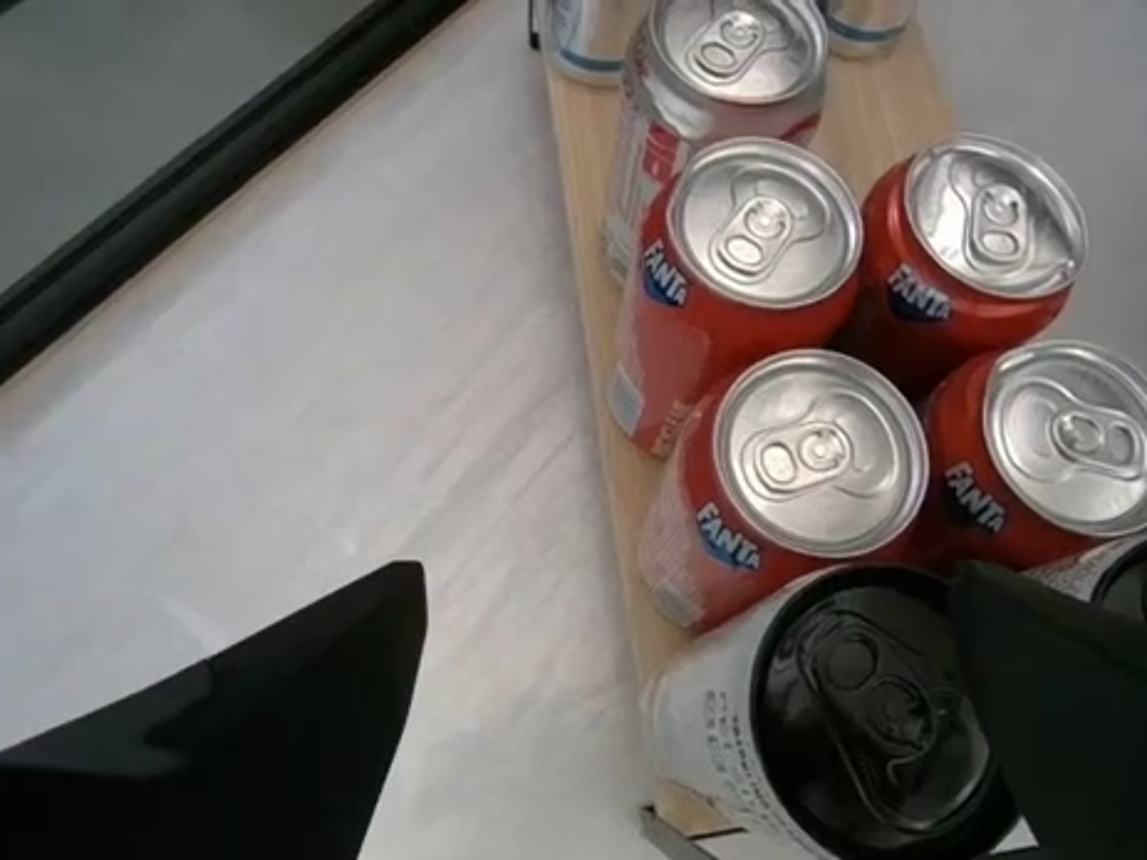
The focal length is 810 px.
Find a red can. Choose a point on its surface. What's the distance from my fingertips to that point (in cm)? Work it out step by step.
Where the fingertips would meet: at (680, 594), depth ≈ 11.0 cm
Red can: at (751, 244), depth ≈ 21.4 cm
Forward = object depth - fingertip depth = 21.4 - 11.0 = 10.4 cm
Right of the fingertips ≈ 2.9 cm
Down from the fingertips ≈ -7.5 cm
Distance = sqrt(forward^2 + right^2 + down^2) = sqrt(10.4^2 + 2.9^2 + (-7.5)^2) = 13.1 cm
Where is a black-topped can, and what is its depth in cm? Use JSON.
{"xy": [811, 722], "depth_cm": 14.4}
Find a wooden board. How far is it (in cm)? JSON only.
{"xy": [888, 112], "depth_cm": 39.0}
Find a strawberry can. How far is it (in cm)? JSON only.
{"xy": [789, 496], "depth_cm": 19.3}
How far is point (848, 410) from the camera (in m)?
0.200
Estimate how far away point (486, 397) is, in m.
0.367
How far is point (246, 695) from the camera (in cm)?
6.7
